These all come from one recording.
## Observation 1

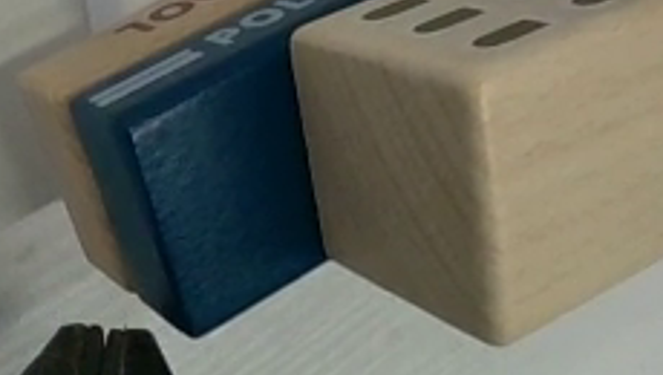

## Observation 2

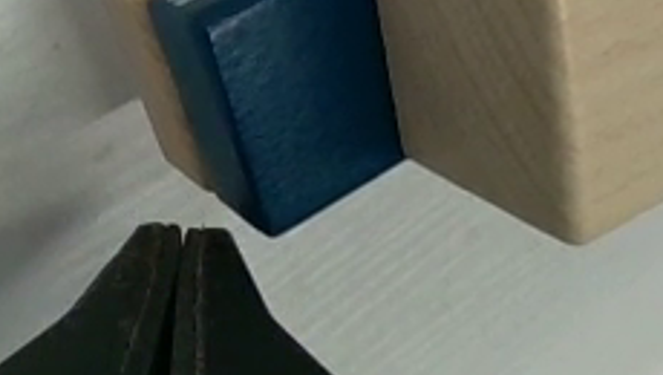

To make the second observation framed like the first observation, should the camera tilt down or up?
up
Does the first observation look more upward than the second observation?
yes
